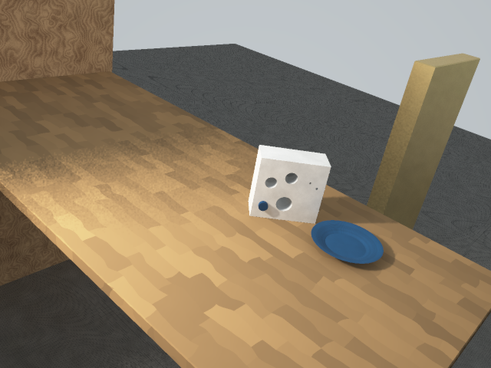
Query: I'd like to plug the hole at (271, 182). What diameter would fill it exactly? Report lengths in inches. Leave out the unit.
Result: 1.1
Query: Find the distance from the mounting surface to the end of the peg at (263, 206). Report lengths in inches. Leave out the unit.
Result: 0.3
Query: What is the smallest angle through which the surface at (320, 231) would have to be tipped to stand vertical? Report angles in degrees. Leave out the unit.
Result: 69
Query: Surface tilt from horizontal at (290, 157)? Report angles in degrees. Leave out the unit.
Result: 1
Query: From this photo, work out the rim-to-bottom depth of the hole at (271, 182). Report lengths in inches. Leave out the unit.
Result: 1.2
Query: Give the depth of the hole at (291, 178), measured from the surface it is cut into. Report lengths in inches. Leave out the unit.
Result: 1.5
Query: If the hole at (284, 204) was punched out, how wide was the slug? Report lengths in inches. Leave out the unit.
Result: 1.6
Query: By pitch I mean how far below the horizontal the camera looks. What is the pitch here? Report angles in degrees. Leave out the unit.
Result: 28
